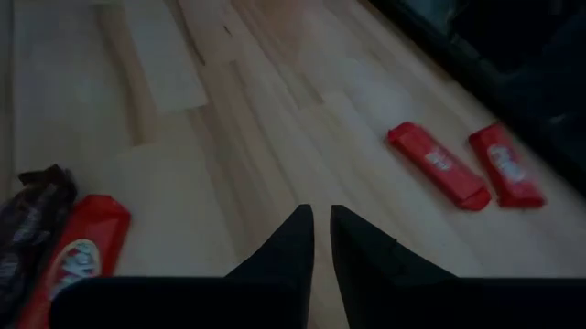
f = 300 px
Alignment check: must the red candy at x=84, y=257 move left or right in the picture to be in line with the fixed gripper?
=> right
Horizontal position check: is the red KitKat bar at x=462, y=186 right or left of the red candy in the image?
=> right
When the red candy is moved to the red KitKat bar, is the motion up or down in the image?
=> up
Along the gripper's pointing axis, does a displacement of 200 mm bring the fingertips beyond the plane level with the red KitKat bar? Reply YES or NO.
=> YES
